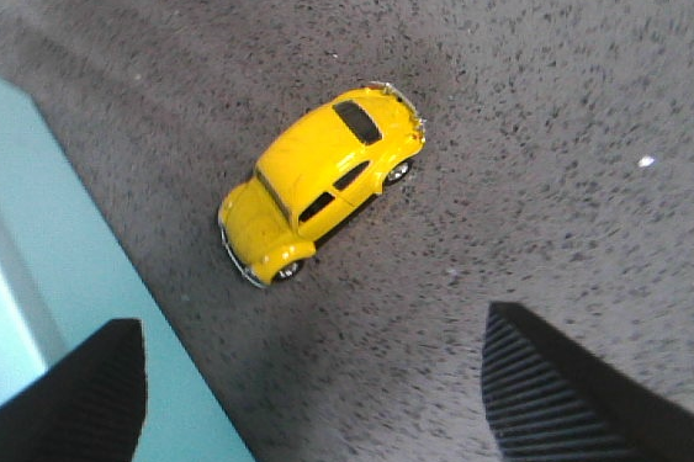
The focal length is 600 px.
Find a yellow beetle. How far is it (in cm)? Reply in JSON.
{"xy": [351, 147], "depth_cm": 25.8}
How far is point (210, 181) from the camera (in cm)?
32.5
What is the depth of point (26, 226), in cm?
26.2
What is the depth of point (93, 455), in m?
0.089
